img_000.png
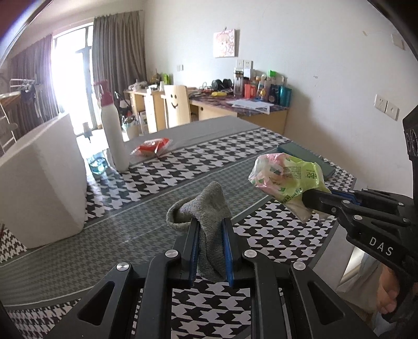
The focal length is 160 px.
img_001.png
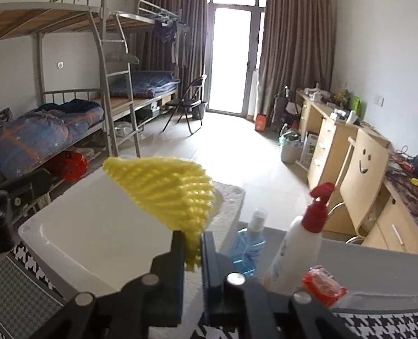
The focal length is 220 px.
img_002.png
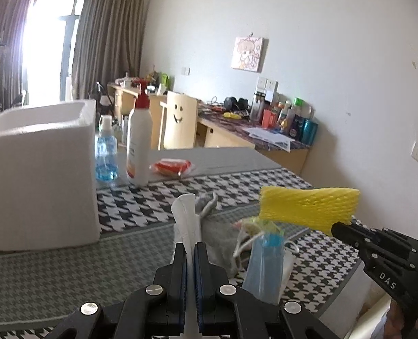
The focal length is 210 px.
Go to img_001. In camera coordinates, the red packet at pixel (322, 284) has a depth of 27.7 cm.
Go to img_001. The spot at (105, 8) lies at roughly 131.6 cm from the camera.
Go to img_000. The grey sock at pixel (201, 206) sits 12.0 cm from the camera.
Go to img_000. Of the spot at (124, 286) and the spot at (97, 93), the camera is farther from the spot at (97, 93).
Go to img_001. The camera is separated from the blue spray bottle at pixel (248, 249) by 27.3 cm.
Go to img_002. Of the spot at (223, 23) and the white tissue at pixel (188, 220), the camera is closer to the white tissue at pixel (188, 220).
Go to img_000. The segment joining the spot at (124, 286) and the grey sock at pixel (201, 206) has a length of 8.0 cm.
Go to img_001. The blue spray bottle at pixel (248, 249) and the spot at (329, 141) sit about 160.9 cm from each other.
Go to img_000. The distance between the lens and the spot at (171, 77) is 208.2 cm.
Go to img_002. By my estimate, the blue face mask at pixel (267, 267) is 19.4 cm from the camera.
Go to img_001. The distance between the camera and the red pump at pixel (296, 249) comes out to 21.5 cm.
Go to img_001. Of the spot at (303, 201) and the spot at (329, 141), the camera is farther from the spot at (303, 201).
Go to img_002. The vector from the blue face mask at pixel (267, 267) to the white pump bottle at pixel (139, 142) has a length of 28.7 cm.
